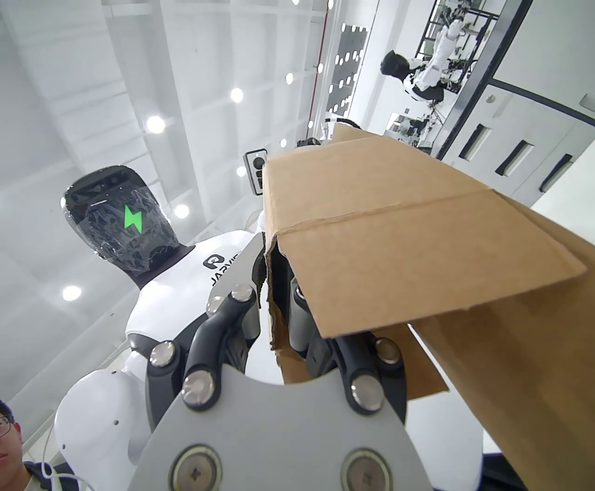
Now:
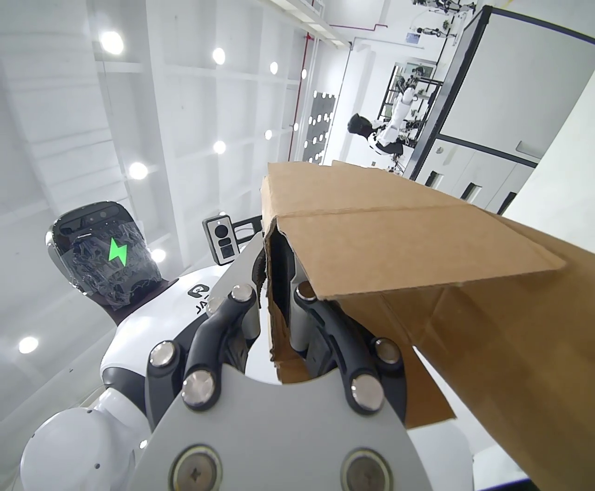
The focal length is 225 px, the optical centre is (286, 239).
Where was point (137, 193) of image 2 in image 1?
[156, 148]
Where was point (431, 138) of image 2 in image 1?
[482, 84]
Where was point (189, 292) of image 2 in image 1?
[205, 262]
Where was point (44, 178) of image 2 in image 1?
[66, 136]
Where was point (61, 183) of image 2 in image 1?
[83, 141]
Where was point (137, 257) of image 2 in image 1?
[152, 224]
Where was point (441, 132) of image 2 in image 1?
[495, 76]
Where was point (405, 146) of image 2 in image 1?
[447, 90]
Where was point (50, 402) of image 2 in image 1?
[97, 340]
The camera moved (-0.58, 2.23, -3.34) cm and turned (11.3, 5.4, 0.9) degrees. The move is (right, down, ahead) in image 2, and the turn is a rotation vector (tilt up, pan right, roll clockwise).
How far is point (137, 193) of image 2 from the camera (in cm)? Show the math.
In image 1: (156, 148)
Lens distortion: small
With the camera's turn undone = (156, 148) rotated by (-11.3, -5.4, -0.9) degrees = (134, 195)
Parallax in x = 134 - 137 = -3 px, too small to triangulate
Depth by eye ≈ 303.8 cm
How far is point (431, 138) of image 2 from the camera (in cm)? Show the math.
In image 1: (482, 84)
Lens distortion: too large to triangulate
Depth by eye ≈ 72.2 cm
